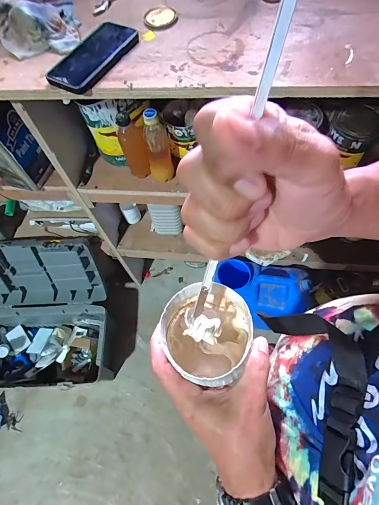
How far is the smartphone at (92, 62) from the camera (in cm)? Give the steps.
Edges: (61, 88), (129, 27)
Actual span parallel to the image plane ~ 15.4 cm
Apparent span = sqrt((129 - 61)**2 + (88 - 27)**2) = 91 px
Focal length ~ 300 px
Distance from the camera = focal length * actual span / apparent span = 300 * 15.4 / 91 = 50.8 cm
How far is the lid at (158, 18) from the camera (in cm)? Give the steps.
Edges: (143, 18), (178, 18)
Actual span parallel to the image plane ~ 6.3 cm
Apparent span = 178 - 143 = 35 px
Distance from the camera = focal length * actual span / apparent span = 300 * 6.3 / 35 = 54.0 cm
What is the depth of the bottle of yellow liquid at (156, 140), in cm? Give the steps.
Edges: (150, 108), (164, 182)
Actual span parallel to the image plane ~ 17.9 cm
Apparent span = sqrt((164 - 150)**2 + (182 - 108)**2) = 75 px
Distance from the camera = focal length * actual span / apparent span = 300 * 17.9 / 75 = 71.6 cm
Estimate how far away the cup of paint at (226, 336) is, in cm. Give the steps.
Edges: (214, 282), (214, 388)
Actual span parallel to the image plane ~ 10.9 cm
Apparent span = 388 - 282 = 106 px
Distance from the camera = focal length * actual span / apparent span = 300 * 10.9 / 106 = 30.8 cm
